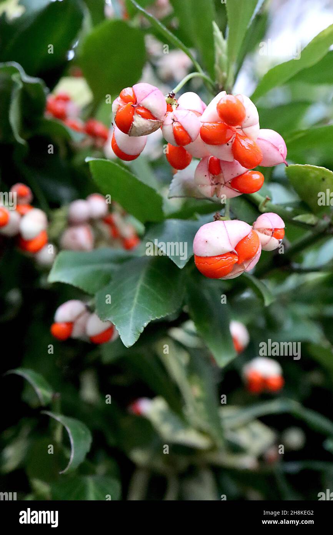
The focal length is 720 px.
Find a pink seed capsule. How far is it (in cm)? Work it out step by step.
Location: (225, 249)
Endpoints: (194, 254), (260, 243)
Span in the image = √((260 − 194)² + (254 − 243)²) = 67 px
True span ≈ 1.1 cm
Depth = focal length × true span / span in the image = 720 × 1.1 / 67 = 11.8 cm
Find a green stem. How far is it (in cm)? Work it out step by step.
Location: (276, 209)
Endpoints: (245, 194), (314, 227)
Span in the image = √((314 − 245)² + (227 − 194)²) = 76 px
True span ≈ 1.5 cm
Depth = focal length × true span / span in the image = 720 × 1.5 / 76 = 14.2 cm
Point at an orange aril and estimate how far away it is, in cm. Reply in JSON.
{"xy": [216, 264], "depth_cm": 11.8}
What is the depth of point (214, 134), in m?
0.117
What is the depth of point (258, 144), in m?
0.122
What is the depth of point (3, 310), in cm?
19.1
